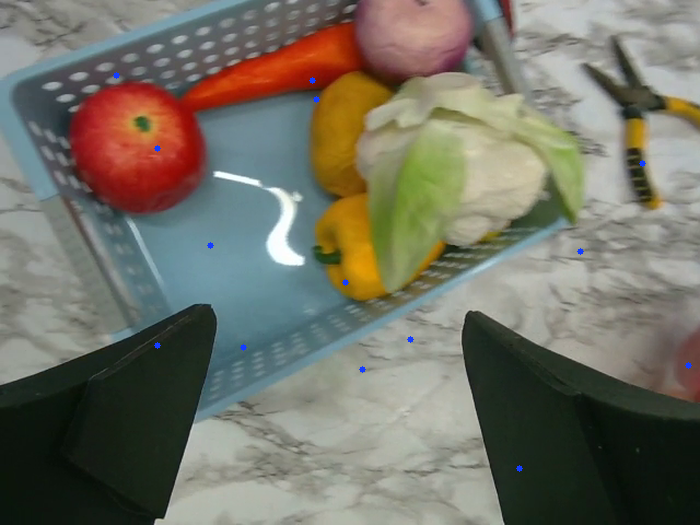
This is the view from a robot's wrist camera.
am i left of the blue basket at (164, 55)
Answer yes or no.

No.

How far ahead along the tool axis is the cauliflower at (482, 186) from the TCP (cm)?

That'd be 8.2 centimeters.

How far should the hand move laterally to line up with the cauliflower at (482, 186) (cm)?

Roughly 6.9 centimeters right.

